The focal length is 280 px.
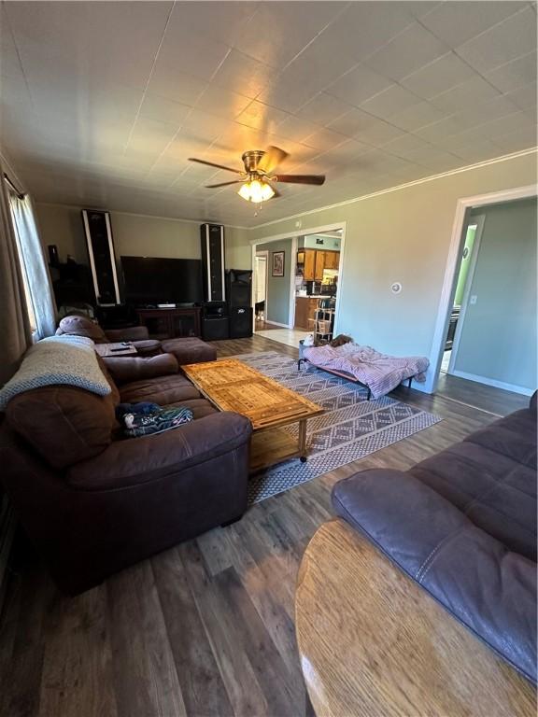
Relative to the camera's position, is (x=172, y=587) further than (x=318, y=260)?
No

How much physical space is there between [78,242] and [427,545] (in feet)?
20.6

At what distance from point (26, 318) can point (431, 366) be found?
3935mm

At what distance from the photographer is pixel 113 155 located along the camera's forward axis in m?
2.80

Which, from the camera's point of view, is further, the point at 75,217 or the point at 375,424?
the point at 75,217

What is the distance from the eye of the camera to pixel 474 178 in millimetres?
2877

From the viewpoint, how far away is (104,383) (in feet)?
4.53

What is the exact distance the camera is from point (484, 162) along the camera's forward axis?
2766 mm

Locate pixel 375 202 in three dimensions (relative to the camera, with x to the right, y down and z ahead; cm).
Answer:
(145, -212, 384)

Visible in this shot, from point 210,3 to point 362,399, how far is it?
3089 millimetres

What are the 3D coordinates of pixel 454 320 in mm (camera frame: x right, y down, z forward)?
(3393, -692, 5203)

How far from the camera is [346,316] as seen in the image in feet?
15.0

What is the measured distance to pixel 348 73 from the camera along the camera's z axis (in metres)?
1.62

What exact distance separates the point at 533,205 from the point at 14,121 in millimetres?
5203

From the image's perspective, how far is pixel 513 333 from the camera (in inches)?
140

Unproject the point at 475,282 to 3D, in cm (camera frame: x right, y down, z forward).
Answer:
(284, -104, 390)

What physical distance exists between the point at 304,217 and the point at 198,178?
225 cm

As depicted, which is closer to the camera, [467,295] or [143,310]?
[467,295]

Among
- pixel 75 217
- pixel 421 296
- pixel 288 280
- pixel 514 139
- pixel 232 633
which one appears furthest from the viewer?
pixel 288 280

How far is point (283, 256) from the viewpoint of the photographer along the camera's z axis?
729 cm

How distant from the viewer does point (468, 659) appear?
521 mm

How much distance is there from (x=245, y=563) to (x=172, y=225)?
20.0ft

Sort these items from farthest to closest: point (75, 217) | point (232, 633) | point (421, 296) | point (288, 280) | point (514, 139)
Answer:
point (288, 280)
point (75, 217)
point (421, 296)
point (514, 139)
point (232, 633)
